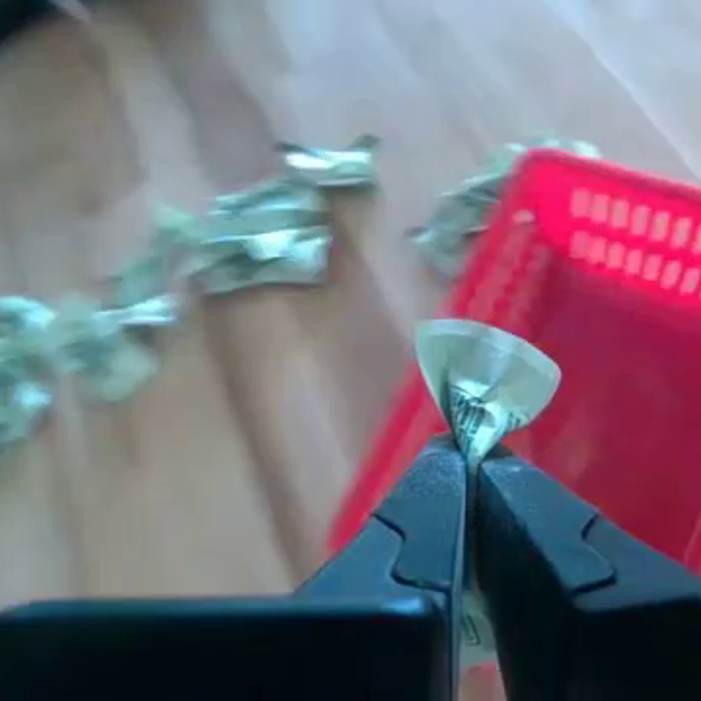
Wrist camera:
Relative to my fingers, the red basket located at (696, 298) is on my right.
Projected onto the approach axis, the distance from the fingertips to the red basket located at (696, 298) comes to 12.4 cm.
